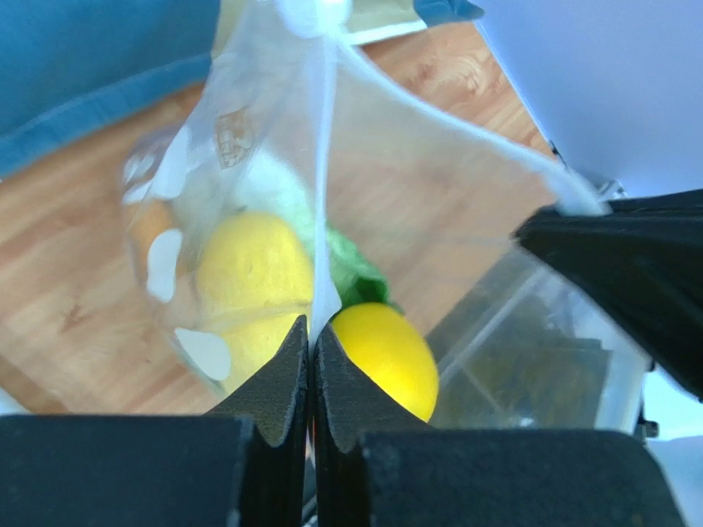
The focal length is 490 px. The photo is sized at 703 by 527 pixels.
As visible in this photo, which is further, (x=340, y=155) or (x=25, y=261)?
(x=340, y=155)

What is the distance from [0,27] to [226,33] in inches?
5.42

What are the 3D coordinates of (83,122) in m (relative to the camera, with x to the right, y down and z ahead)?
(-0.171, -0.090, 0.299)

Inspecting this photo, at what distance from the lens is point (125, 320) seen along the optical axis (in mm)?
351

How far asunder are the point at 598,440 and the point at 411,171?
46.7cm

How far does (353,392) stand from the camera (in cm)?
8.9

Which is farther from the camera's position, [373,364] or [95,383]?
[95,383]

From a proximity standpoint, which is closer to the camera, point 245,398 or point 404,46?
point 245,398

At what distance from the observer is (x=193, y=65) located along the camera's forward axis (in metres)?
0.333

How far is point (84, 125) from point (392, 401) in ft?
0.991

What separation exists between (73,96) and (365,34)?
235mm

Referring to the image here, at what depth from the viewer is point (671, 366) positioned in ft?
0.571

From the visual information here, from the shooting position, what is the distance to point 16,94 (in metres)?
0.256

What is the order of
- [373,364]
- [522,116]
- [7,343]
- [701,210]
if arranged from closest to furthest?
[701,210] → [373,364] → [7,343] → [522,116]

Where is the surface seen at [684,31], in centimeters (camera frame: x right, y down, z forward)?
(31.2, -21.8, 48.2)

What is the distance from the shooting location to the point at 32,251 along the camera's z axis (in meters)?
0.327

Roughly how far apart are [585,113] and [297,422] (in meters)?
0.610

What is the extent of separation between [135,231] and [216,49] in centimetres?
14.3

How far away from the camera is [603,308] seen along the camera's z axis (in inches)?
7.18

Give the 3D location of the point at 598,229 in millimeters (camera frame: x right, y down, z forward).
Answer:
(79, -11, 163)

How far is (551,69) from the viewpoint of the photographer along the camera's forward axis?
565mm

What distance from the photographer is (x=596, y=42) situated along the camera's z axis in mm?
528

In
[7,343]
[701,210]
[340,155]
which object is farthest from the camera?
[340,155]
